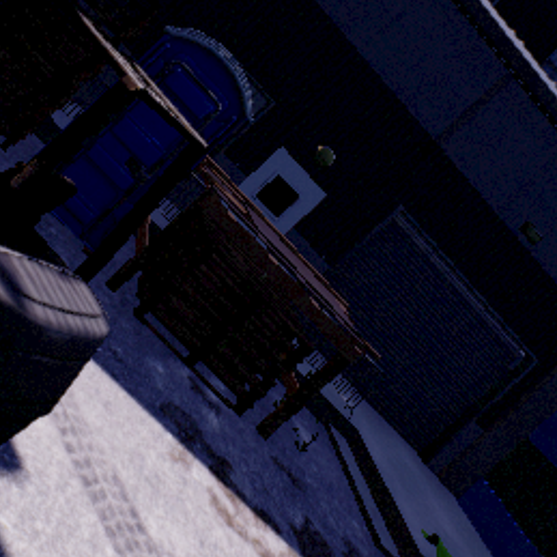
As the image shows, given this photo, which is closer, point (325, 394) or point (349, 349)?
point (349, 349)

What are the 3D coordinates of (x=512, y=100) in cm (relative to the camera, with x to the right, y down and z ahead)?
(506, -393, 1471)

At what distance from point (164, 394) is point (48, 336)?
4.33 m

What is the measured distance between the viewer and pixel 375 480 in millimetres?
11927

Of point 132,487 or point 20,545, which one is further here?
point 132,487

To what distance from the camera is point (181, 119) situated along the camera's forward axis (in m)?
3.92

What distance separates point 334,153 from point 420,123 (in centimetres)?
197

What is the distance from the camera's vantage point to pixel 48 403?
3657 millimetres

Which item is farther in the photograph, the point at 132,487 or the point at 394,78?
the point at 394,78

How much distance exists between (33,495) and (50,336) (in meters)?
1.64

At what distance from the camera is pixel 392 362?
1656 cm

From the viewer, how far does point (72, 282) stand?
3747mm

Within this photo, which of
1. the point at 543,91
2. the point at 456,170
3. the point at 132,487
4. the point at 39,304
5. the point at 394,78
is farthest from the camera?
the point at 456,170

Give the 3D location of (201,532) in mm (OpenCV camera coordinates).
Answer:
(-653, 1990, 6094)

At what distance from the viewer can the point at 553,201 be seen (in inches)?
616

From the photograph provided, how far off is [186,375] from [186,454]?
1.72 meters

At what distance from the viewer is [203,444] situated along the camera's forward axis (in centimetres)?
748

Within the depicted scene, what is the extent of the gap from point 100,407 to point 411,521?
22.2 feet

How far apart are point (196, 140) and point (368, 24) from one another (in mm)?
11125

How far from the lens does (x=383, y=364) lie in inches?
651

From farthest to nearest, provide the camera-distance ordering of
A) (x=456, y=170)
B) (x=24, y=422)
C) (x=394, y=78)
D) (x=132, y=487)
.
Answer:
(x=456, y=170) → (x=394, y=78) → (x=132, y=487) → (x=24, y=422)

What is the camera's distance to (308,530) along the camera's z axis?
8395 millimetres

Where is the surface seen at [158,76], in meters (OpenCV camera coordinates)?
(-1.47, -2.48, 8.01)
